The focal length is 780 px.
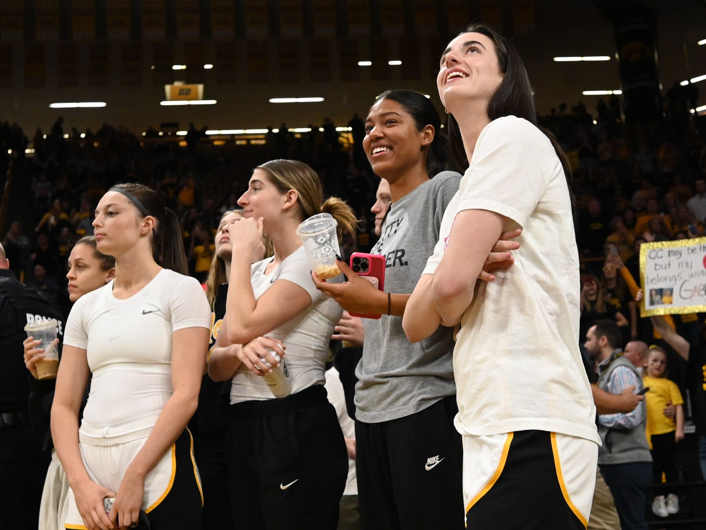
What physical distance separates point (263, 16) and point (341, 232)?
1137cm

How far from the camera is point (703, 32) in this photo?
665 inches

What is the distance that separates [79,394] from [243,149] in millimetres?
14542

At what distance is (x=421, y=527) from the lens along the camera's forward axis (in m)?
2.11

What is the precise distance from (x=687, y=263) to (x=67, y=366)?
4.27m

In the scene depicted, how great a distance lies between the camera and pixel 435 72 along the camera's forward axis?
275 centimetres

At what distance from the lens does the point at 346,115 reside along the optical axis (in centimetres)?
1789

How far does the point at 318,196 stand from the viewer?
298 centimetres

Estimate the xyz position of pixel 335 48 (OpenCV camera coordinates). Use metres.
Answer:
(-0.38, -4.87, 17.45)

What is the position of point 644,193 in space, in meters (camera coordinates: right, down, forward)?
(4.70, -1.15, 12.49)

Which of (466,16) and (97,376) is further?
(466,16)

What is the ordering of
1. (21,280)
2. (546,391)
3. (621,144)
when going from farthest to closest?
(621,144)
(21,280)
(546,391)

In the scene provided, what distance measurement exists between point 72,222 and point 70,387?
38.4 feet

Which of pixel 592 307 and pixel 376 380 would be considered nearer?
pixel 376 380

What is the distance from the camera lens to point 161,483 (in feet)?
8.13

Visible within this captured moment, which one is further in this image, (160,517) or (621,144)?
(621,144)

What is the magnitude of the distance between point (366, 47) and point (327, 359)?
48.3ft

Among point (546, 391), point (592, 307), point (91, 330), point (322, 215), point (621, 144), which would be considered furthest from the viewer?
point (621, 144)

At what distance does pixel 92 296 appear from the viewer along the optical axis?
281 cm

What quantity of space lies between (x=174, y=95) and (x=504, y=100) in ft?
55.1

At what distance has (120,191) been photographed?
288cm

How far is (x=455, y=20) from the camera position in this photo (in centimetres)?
1357

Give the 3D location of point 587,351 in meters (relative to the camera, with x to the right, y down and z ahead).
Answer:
(1.99, 0.73, 6.58)
